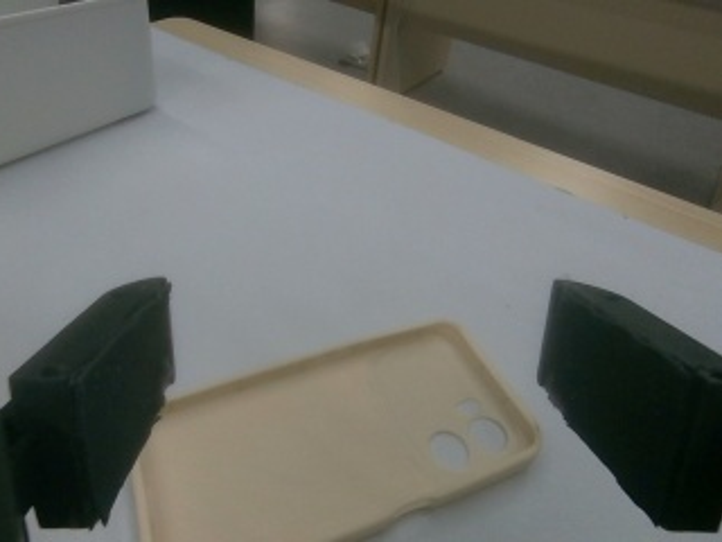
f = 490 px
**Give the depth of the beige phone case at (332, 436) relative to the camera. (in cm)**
21.8 cm

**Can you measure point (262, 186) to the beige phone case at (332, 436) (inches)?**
7.7 in

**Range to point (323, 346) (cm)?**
25.4 cm

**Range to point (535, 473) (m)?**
0.220 m

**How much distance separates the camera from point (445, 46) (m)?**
2.193 m

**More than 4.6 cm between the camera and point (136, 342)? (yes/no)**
yes

